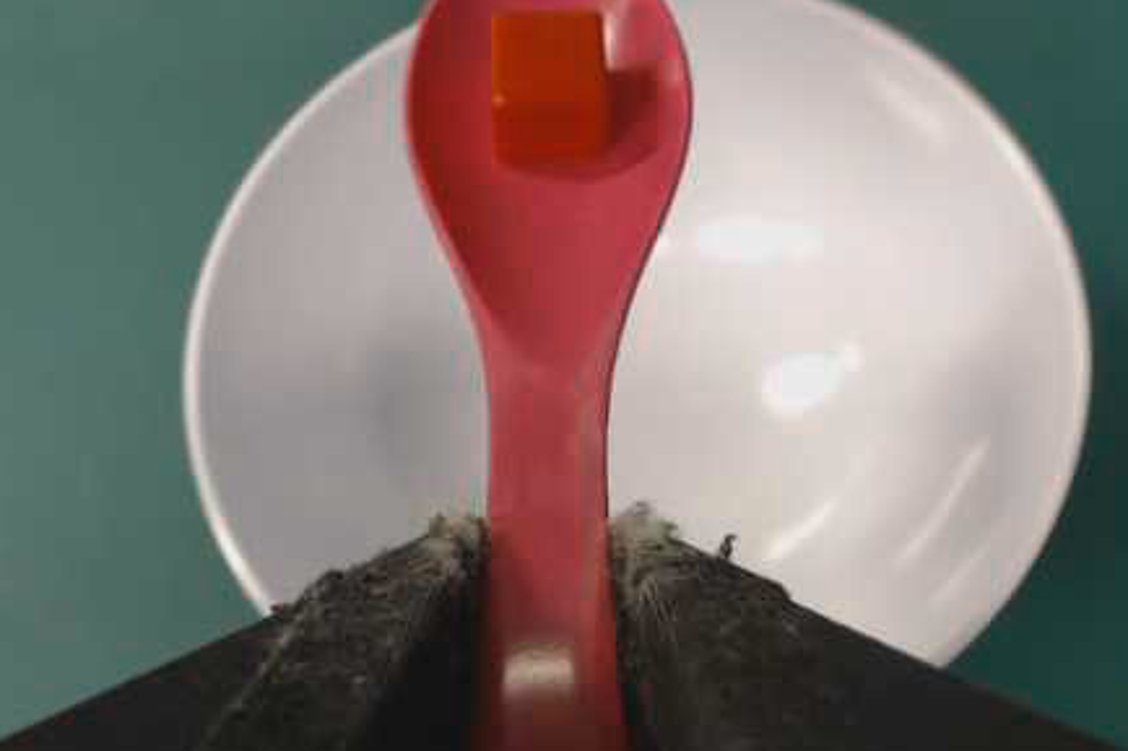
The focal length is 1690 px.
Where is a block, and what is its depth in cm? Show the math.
Position in the image: (547, 81)
Opposite edges: (553, 11), (553, 167)
Span in the image = 167 - 11 = 156 px
Physical span ≈ 1.5 cm
Distance from the camera = focal length · physical span / span in the image = 1690 · 1.5 / 156 = 16.2 cm
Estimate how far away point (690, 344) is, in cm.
35.2
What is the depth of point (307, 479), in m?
0.305
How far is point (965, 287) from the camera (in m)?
0.311
